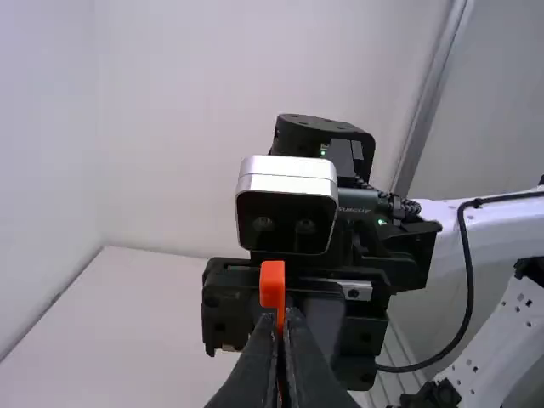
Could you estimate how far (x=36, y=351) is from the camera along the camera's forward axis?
61.3 cm

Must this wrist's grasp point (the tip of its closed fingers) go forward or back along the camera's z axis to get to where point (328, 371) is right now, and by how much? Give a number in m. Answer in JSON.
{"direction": "back", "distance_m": 0.033}

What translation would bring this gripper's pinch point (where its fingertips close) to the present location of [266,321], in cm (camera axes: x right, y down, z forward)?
(-0.4, -0.6, -1.2)

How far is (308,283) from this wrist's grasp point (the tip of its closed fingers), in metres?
0.077

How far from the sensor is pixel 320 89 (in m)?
0.792

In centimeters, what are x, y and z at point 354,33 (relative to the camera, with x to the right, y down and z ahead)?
(16.8, -39.2, 74.3)

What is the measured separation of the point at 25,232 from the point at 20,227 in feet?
0.055

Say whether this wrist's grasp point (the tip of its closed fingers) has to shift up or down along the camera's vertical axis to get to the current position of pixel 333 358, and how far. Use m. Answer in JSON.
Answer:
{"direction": "down", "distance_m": 0.039}

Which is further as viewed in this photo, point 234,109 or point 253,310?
point 234,109

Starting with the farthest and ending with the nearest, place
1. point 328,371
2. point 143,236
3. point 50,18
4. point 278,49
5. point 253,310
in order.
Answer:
point 143,236
point 278,49
point 50,18
point 253,310
point 328,371

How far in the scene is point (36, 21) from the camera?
0.567 meters

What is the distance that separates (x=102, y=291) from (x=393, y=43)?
0.897 metres

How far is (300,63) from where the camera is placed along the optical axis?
30.21 inches

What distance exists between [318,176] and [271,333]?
0.075m

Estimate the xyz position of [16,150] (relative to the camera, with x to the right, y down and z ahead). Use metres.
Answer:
(-0.454, -0.097, 0.568)

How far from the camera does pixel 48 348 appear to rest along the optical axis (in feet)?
2.037

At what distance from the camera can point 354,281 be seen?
18.2cm

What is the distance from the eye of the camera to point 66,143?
70.9cm

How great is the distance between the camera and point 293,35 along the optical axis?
0.743m

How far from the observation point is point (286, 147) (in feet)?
0.715

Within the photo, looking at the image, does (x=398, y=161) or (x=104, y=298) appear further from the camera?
(x=398, y=161)

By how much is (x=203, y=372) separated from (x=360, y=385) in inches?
20.78

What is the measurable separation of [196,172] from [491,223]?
721 mm

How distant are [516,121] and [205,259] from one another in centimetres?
90.2

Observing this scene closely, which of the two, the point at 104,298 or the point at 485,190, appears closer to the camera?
the point at 104,298

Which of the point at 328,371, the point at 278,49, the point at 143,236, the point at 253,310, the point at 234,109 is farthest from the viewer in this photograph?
the point at 143,236

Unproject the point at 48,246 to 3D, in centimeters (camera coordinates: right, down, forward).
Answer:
(-49.1, 8.2, 69.7)
